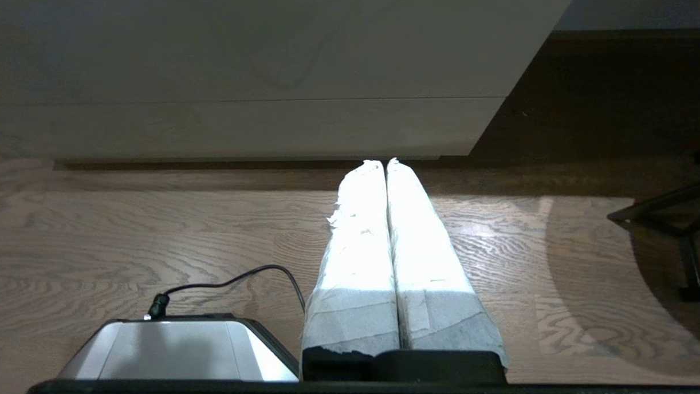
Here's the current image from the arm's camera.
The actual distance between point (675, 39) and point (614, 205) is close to 49.2 centimeters.
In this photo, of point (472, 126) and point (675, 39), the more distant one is point (675, 39).
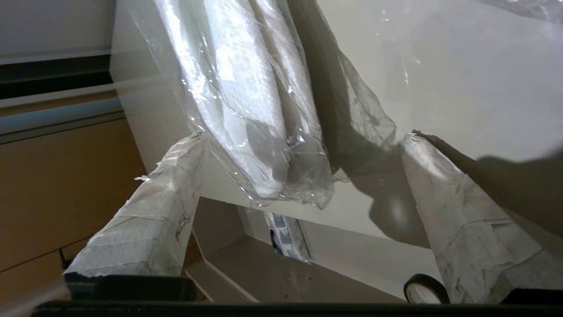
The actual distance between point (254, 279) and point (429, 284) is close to 39.9 centimeters.
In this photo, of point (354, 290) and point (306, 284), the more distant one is point (306, 284).
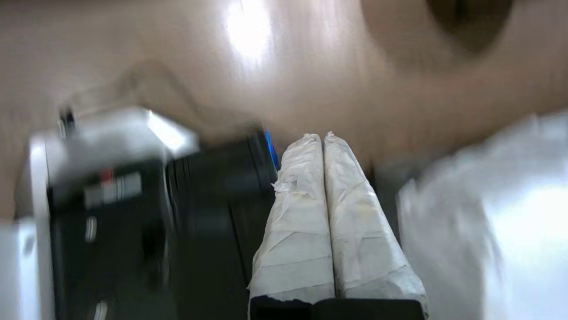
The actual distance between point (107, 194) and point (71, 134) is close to 14.9 centimeters.
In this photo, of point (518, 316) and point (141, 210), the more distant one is point (141, 210).
